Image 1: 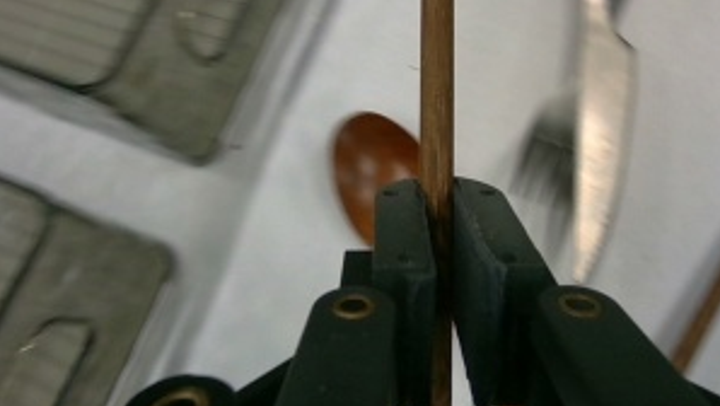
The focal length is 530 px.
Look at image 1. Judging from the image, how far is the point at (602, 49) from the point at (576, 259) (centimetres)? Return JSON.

{"result_cm": 8.6}

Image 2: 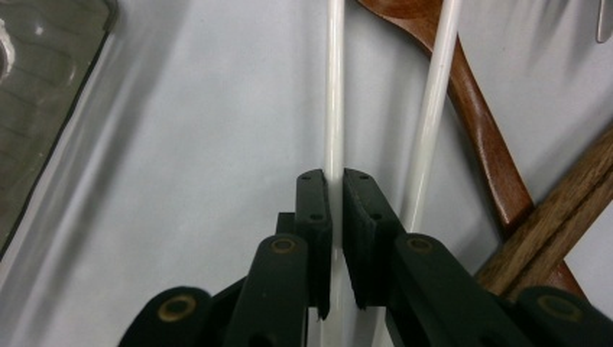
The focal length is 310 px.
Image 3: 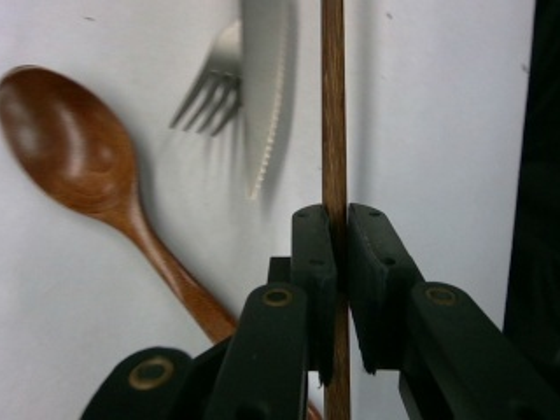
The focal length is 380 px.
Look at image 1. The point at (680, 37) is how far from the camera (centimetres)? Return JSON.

{"result_cm": 21.2}

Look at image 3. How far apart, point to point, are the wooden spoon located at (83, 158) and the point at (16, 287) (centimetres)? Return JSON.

{"result_cm": 6.1}

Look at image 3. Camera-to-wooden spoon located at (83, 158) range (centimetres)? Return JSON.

{"result_cm": 15.9}

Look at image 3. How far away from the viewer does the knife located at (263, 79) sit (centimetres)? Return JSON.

{"result_cm": 15.2}

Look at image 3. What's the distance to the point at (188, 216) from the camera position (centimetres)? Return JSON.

{"result_cm": 16.2}

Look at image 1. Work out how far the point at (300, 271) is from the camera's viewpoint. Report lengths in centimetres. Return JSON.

{"result_cm": 21.8}

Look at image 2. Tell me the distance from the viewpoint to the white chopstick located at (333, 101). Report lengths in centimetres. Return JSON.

{"result_cm": 11.3}

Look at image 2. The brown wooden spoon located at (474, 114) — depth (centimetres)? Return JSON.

{"result_cm": 10.2}

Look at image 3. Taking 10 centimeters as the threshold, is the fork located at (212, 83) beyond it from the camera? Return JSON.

{"result": true}

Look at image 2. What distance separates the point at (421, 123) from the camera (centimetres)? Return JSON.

{"result_cm": 11.1}

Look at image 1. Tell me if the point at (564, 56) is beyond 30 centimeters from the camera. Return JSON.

{"result": false}

